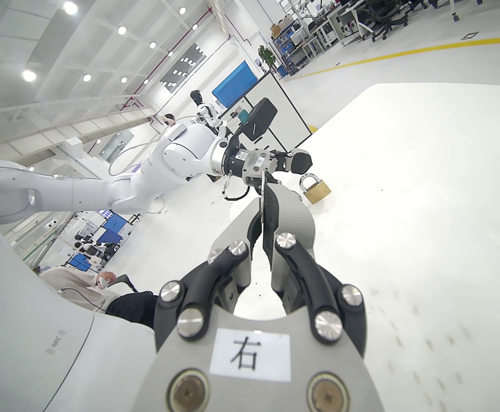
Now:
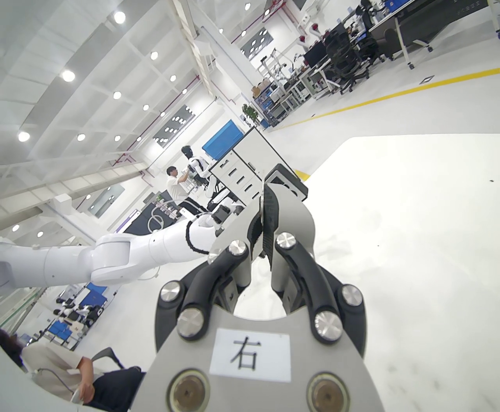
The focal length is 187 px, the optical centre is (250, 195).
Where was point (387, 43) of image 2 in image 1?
out of view
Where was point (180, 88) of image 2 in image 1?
[190, 23]
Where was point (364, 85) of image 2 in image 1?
[400, 33]
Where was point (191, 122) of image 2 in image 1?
[201, 64]
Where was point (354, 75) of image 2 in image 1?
[390, 19]
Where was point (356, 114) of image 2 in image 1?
[386, 66]
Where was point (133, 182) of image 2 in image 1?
[142, 128]
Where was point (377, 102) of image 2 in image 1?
[412, 54]
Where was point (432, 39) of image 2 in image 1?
out of view
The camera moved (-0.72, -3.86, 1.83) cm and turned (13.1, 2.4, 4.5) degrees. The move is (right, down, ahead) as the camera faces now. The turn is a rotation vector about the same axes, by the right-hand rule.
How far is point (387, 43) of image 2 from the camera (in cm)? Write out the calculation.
Match in image 1: out of view, so can't triangulate
Estimated depth ≈ 286.6 cm
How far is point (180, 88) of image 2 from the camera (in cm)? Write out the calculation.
Match in image 1: (190, 23)
Lens distortion: too large to triangulate
Estimated depth ≈ 571.2 cm
